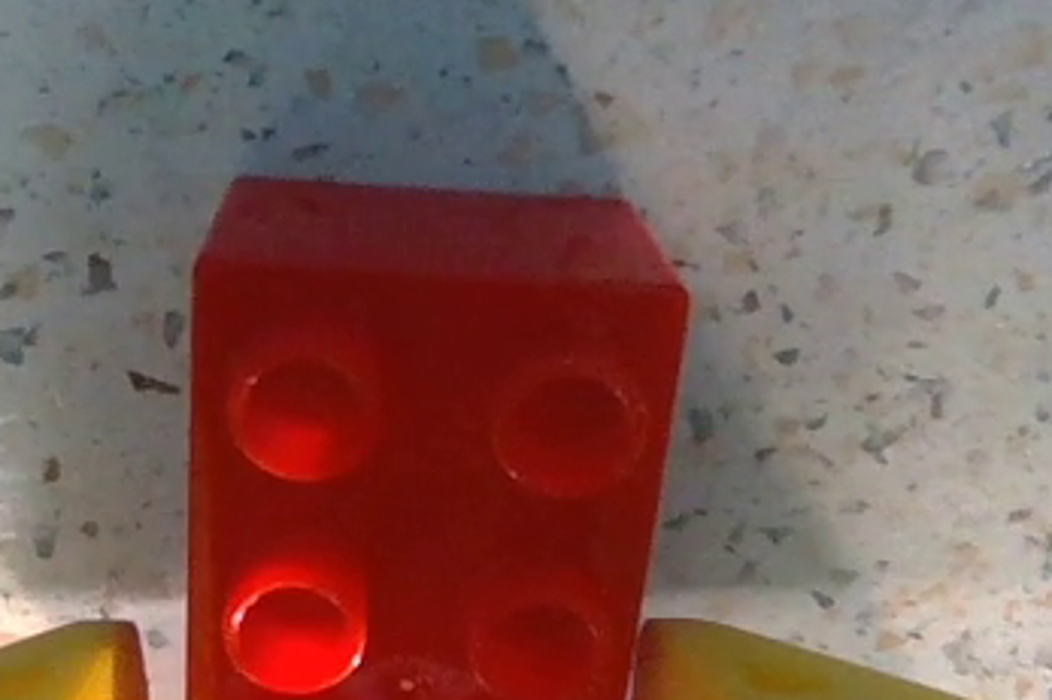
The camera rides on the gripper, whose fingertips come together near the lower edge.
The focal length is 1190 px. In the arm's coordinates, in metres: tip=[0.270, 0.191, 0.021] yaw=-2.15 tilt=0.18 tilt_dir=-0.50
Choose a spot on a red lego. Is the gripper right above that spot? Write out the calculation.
Red lego: pixel (428, 537)
Spot straight below the gripper: (388, 683)
Error right in the picture ~ 0.002 m
Error up in the picture ~ 0.018 m
Picture right, in the arm's axes = (cos(yaw), sin(yaw)) = (cos(-2.15), sin(-2.15)) = (-0.547, -0.837)
Picture up, in the arm's axes = (-sin(yaw), cos(yaw)) = (0.837, -0.547)
Move = error right * picture right + error up * picture up = 0.002 * (-0.547, -0.837) + 0.018 * (0.837, -0.547) = (0.014, -0.012) m
Goal = tip + move = (0.270, 0.191) + (0.014, -0.012) = (0.284, 0.179) m
Distance to move = sqrt(0.014**2 + (-0.012)**2) = 0.018 m
Lined up (within 0.02 m)? 0.018 < 0.02, so yes
